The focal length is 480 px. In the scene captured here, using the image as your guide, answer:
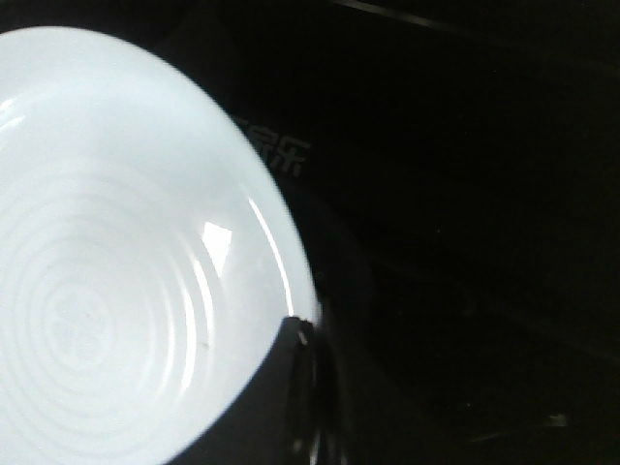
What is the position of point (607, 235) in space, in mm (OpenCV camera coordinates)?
(105, 5, 168)

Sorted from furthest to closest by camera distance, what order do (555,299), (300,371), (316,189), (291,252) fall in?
1. (316,189)
2. (555,299)
3. (291,252)
4. (300,371)

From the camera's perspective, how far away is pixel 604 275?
16.7cm

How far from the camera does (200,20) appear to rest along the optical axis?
0.708 ft

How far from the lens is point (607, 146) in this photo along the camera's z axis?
172 mm

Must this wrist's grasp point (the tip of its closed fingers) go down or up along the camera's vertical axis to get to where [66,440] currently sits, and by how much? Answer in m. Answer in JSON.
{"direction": "down", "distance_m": 0.035}

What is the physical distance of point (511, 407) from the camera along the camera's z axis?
6.56 inches

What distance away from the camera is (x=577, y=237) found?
17.1 centimetres

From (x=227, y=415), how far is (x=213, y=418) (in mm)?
72

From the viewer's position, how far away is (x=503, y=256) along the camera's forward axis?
175 mm

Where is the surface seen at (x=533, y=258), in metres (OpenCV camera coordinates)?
(0.081, 0.013, 0.173)

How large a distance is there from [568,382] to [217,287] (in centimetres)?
12.3

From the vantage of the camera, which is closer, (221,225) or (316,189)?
(221,225)

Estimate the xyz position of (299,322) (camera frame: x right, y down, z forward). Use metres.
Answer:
(-0.002, 0.023, 0.107)

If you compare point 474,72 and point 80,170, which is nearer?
point 80,170

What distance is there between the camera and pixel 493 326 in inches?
6.77

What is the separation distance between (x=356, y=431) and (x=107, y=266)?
0.353 feet

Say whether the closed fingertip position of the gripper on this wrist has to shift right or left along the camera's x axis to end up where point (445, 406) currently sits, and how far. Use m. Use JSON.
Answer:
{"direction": "right", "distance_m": 0.046}

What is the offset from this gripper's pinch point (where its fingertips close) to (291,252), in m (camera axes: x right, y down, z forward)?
(-0.007, -0.023, 0.015)

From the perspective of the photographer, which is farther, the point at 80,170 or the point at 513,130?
the point at 513,130

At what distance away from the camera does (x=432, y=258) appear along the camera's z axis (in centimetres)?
18.0

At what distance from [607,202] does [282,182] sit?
0.392 feet

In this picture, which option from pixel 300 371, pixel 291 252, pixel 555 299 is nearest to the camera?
pixel 300 371

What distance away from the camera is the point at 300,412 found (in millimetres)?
74

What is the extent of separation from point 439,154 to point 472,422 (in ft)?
0.322

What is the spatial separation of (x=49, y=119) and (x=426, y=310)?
0.468 ft

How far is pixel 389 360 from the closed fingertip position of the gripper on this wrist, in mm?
70
